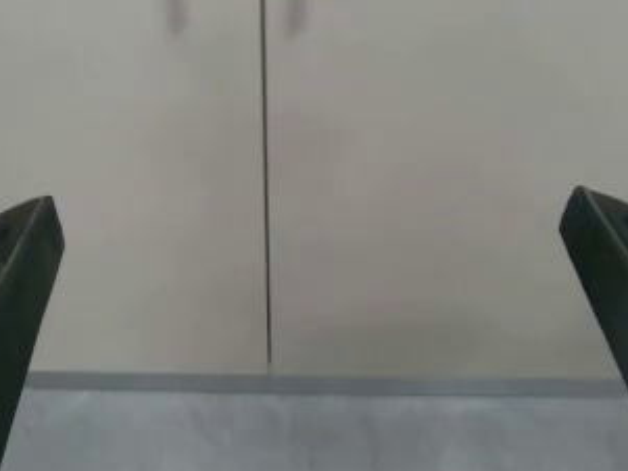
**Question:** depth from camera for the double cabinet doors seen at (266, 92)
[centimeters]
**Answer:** 48.9

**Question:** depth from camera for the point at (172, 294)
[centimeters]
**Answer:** 63.7

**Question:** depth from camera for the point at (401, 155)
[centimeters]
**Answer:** 53.3

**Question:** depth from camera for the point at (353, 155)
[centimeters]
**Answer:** 53.1

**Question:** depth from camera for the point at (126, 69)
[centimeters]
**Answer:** 47.0

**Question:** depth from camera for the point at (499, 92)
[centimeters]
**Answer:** 49.8

